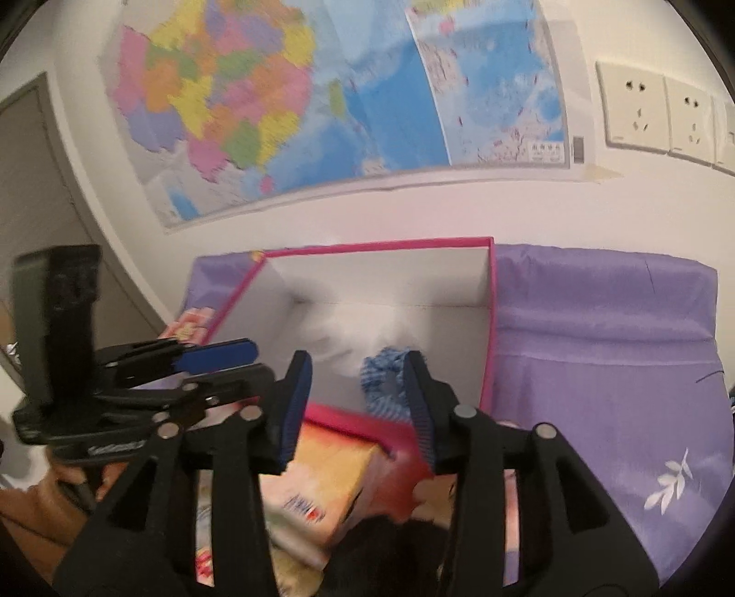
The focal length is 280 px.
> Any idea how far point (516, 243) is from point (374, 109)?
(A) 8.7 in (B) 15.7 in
A
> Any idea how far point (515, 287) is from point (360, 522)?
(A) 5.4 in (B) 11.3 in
B
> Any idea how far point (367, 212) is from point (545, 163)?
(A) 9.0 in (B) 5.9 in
A
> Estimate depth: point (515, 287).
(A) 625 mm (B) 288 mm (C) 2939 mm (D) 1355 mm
B
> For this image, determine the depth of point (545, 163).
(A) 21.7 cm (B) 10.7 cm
A
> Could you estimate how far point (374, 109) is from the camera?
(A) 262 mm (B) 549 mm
A
